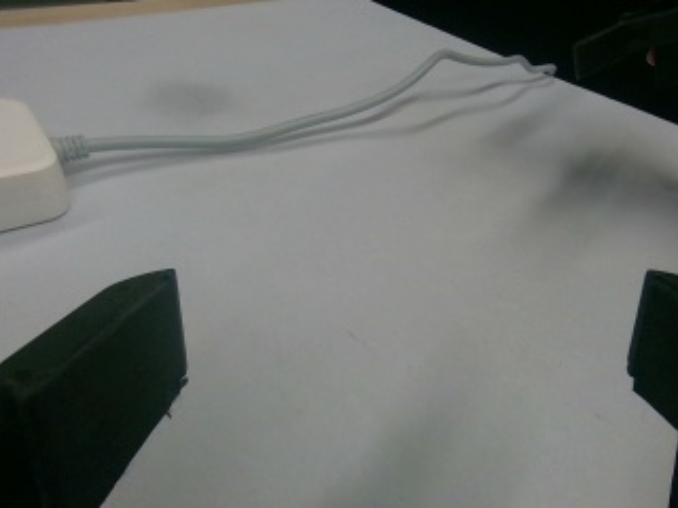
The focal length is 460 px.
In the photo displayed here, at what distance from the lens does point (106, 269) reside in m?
0.20

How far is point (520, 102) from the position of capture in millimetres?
438

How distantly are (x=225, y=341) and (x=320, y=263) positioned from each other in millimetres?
64

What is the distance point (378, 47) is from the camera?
1.570 feet

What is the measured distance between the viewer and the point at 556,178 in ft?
1.11

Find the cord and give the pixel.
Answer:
(276,130)

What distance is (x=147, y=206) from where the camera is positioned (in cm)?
23.9

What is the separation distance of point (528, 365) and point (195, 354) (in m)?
0.14

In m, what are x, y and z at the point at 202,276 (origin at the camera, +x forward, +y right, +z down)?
(0.211, -0.061, 0.010)

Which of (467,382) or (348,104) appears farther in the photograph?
(348,104)

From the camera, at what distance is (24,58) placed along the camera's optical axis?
1.099ft

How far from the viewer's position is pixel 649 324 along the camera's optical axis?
2.83 inches

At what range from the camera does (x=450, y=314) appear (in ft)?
0.71

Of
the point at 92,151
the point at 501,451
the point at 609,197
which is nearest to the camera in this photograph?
the point at 501,451

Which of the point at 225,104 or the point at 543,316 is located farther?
the point at 225,104

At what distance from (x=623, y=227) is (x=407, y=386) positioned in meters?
0.22

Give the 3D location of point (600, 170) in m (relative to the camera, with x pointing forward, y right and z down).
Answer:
(0.362, 0.213, -0.068)

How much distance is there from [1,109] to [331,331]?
19.5cm
